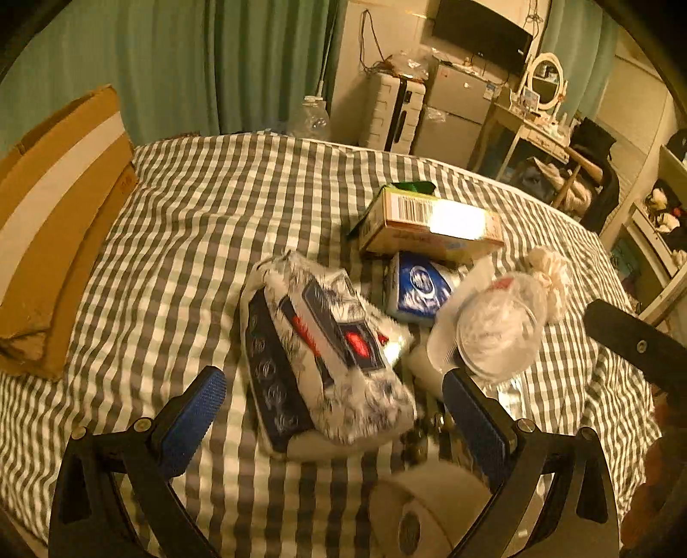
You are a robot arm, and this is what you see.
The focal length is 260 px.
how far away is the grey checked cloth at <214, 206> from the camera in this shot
24 cm.
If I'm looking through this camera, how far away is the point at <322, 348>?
13 cm.
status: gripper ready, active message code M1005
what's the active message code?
it's M1005
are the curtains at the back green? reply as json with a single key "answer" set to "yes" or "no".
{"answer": "yes"}
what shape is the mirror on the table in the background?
the mirror is oval.
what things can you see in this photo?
there's a checked bedspread with a plastic package, boxes, a clear round container and a roll of tape on it, plus curtains, a suitcase, a small fridge, a tv and a dressing table with a mirror behind.
